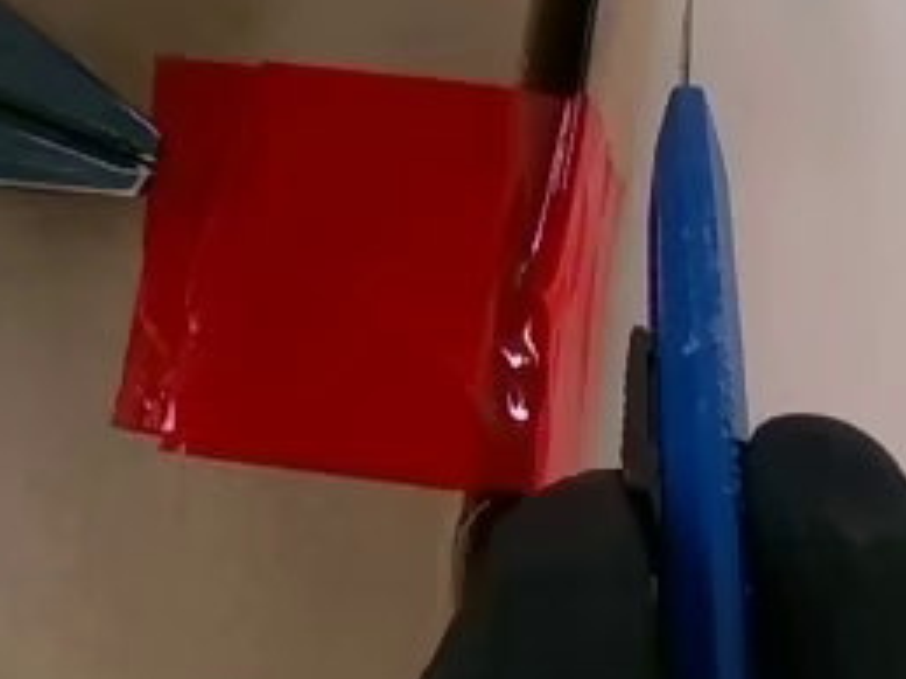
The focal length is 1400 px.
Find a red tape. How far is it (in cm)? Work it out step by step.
Pixel: (355, 267)
Endpoints: (344, 478), (395, 75)
Apparent size = √((395 - 344)² + (478 - 75)²) = 406 px
True size ≈ 4.2 cm
Depth = focal length · true size / apparent size = 1400 · 4.2 / 406 = 14.5 cm
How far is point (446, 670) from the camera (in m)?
0.070
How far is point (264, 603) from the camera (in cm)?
14.5
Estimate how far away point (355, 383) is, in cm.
14.3
